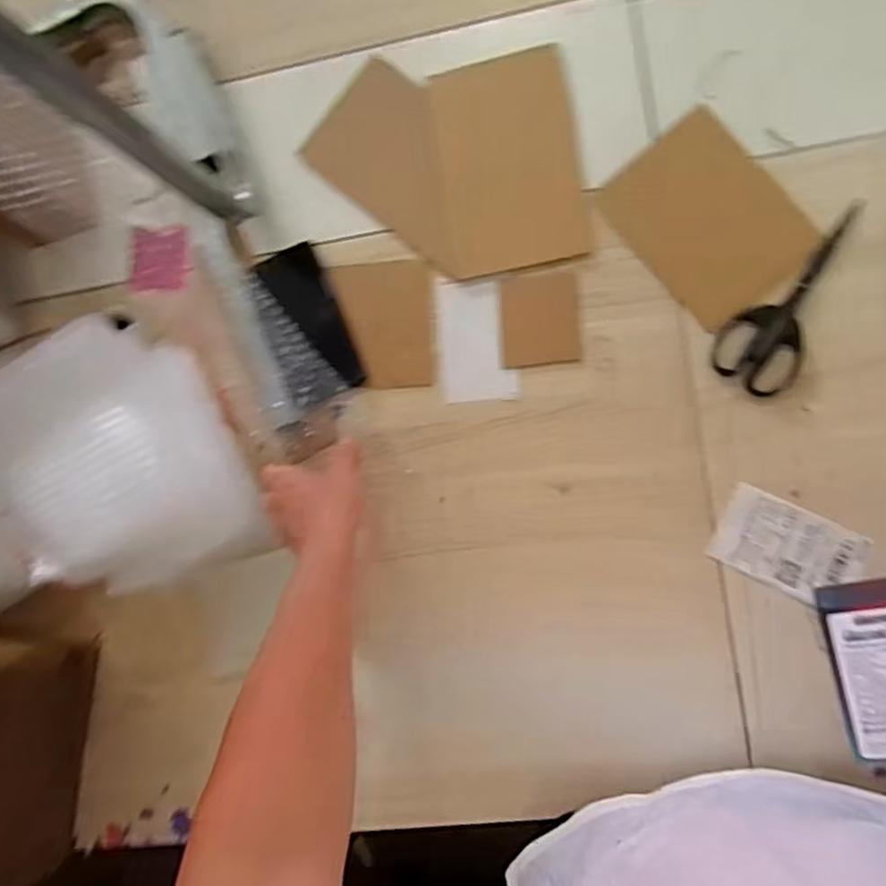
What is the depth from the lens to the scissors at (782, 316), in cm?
63.2
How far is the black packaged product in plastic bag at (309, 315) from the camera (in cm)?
68.9
